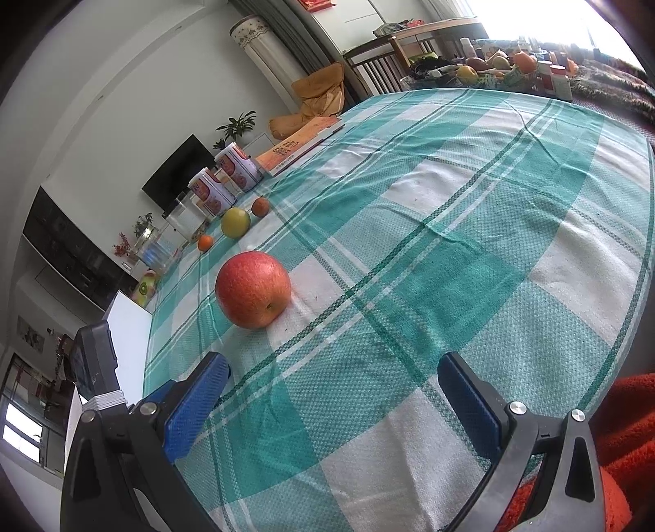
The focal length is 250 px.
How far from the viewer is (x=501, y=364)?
10.7 cm

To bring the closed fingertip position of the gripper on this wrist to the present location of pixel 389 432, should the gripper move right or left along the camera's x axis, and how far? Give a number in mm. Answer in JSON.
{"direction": "right", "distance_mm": 31}

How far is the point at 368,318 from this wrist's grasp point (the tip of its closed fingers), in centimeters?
5.2

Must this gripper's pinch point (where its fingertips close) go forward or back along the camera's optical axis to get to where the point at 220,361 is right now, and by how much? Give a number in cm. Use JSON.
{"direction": "back", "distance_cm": 2.6}

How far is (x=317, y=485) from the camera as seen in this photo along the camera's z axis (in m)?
0.114

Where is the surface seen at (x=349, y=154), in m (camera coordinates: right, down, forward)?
(0.029, -0.201, 0.366)

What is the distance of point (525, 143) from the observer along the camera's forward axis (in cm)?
18.1

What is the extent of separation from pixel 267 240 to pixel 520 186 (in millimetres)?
302

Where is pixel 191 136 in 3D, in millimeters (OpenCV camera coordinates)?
(-1568, -1623, 2155)

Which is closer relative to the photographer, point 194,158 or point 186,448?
point 186,448

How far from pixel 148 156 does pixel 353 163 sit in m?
3.019

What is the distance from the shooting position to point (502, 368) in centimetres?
10.6

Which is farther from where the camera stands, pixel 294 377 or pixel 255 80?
pixel 255 80

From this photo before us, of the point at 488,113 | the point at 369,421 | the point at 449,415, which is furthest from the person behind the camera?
the point at 488,113

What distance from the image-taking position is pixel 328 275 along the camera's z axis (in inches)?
8.82

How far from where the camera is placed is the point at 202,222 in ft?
1.843

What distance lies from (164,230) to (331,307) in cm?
56.9

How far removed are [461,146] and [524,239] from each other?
0.525 feet

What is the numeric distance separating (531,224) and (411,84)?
2.529ft

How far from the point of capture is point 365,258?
21.2cm

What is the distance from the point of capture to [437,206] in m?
0.202

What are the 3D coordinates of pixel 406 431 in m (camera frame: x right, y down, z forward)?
(0.040, 0.080, 0.114)

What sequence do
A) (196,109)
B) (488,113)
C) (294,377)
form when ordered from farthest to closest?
(196,109) → (488,113) → (294,377)

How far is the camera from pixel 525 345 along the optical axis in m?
0.104

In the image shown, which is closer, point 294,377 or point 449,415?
point 449,415

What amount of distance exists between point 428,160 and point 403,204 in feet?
0.263

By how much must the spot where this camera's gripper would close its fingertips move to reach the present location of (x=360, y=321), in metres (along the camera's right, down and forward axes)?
(0.019, -0.008, 0.047)
